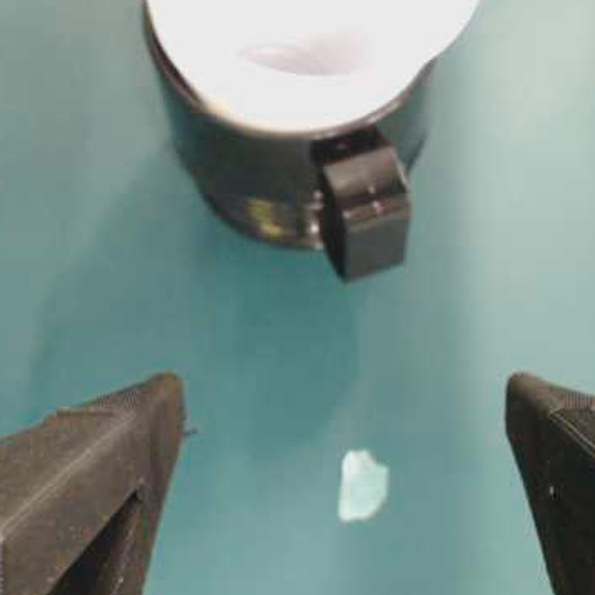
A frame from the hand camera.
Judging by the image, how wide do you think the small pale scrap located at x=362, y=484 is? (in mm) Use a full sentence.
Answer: The small pale scrap located at x=362, y=484 measures 13 mm across.
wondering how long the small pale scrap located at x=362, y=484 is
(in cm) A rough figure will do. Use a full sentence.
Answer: Lengthwise, the small pale scrap located at x=362, y=484 comes in at around 2 cm.
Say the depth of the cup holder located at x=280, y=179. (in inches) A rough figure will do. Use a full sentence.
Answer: The distance from the camera to the cup holder located at x=280, y=179 is 10 in.
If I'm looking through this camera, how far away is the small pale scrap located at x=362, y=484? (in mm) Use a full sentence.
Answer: The small pale scrap located at x=362, y=484 is at a depth of 273 mm.
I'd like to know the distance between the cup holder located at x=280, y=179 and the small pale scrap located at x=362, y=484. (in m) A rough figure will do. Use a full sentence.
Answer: The straight-line distance between the cup holder located at x=280, y=179 and the small pale scrap located at x=362, y=484 is 0.08 m.
